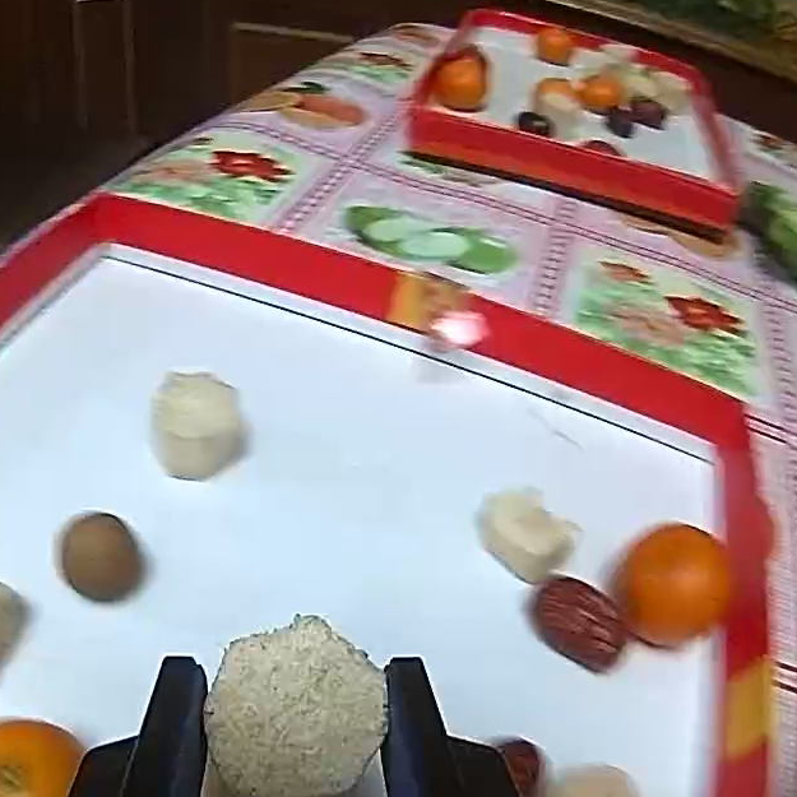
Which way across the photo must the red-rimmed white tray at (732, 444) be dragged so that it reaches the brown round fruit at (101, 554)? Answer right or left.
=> left
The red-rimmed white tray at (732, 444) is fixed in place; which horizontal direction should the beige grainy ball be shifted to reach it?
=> right
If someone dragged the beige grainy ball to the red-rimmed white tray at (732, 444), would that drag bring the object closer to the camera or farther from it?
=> farther
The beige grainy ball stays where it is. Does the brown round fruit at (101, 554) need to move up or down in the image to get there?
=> down
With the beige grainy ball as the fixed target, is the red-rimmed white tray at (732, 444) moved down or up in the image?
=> down
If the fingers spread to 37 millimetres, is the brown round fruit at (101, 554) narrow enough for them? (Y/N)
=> Y
